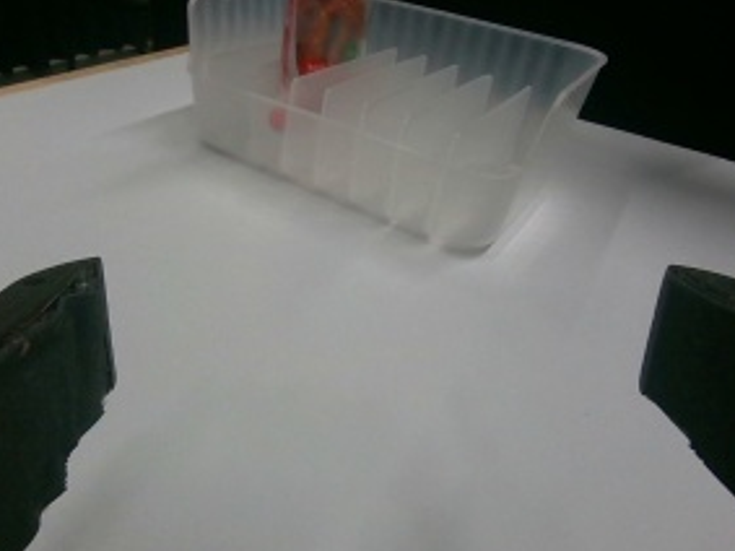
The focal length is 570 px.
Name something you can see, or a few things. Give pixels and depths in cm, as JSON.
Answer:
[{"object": "bin", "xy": [398, 110], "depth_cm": 31.6}, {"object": "packet", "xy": [333, 14], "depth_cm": 33.3}]

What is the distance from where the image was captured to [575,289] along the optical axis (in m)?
0.303

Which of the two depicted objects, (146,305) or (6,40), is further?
(6,40)

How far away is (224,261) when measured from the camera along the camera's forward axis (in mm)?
278

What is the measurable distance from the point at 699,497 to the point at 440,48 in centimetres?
31.1

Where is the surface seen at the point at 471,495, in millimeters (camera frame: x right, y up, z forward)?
(35, -74, 194)

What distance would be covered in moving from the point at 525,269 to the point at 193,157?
8.63 inches

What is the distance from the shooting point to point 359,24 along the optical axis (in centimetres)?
36.1

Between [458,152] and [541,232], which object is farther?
[541,232]

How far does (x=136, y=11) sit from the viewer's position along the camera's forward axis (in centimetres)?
147.1

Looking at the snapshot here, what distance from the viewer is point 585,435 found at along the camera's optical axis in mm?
223

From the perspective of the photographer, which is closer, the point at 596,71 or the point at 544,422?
the point at 544,422

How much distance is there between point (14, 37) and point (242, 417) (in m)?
2.457

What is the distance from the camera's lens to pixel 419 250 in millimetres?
312

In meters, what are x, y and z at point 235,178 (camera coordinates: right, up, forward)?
(-0.084, 0.061, 0.349)

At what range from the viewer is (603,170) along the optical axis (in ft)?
1.455

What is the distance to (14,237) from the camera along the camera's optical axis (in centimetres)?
26.7

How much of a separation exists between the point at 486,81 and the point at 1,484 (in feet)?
1.234
